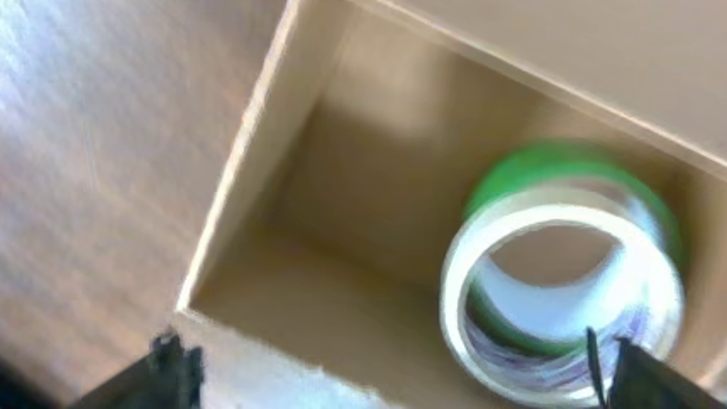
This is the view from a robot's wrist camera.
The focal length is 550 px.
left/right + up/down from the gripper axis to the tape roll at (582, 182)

It's 73 millimeters right and 27 millimeters down.

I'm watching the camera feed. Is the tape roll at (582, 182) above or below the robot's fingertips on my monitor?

The tape roll at (582, 182) appears above the robot's fingertips in the photo.

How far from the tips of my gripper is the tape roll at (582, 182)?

My estimate: 153 millimeters.

